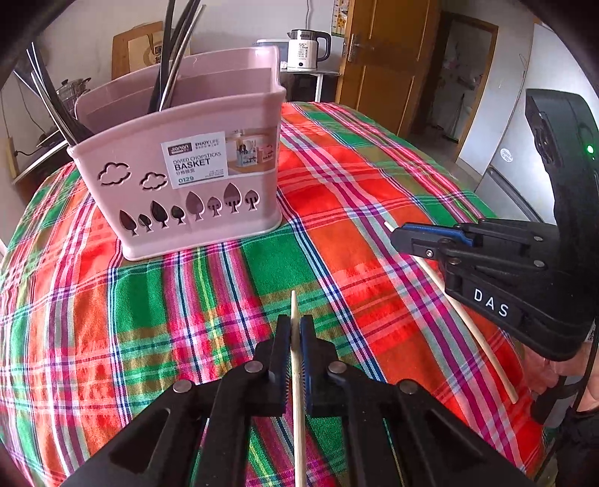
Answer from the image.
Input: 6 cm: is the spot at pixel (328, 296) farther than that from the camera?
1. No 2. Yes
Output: 2
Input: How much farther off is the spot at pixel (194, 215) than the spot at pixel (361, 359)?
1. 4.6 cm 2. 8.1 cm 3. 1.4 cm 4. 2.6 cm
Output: 4
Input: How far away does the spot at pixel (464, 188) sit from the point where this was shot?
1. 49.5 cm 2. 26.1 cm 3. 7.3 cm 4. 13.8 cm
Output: 2
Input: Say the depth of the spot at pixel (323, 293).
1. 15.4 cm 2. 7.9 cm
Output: 1
